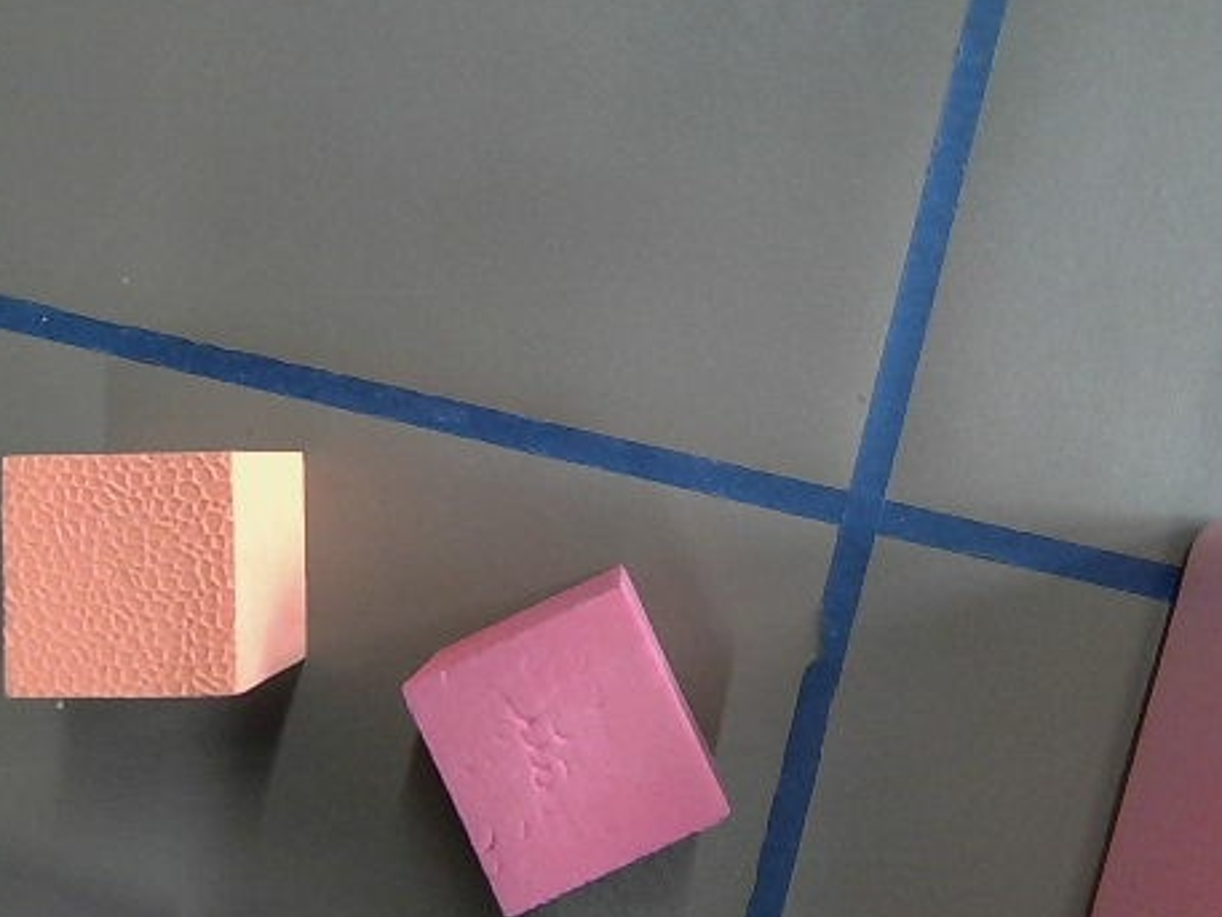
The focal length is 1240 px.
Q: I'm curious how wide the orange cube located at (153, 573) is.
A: 3.2 inches
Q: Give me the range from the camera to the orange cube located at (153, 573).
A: 12.0 inches
